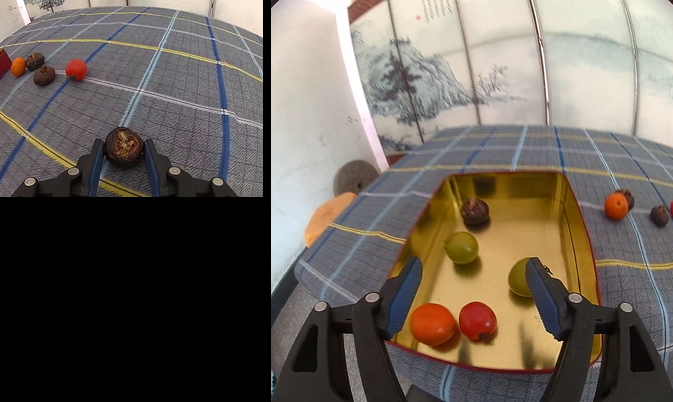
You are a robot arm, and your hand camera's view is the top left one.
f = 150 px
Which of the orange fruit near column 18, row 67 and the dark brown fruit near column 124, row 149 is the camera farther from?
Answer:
The orange fruit is further.
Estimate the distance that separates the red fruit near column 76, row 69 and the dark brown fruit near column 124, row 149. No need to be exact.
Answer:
My estimate is 0.13 meters.
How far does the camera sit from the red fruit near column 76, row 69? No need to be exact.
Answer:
0.19 meters or so.
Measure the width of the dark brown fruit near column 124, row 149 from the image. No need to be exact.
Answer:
My estimate is 0.03 meters.
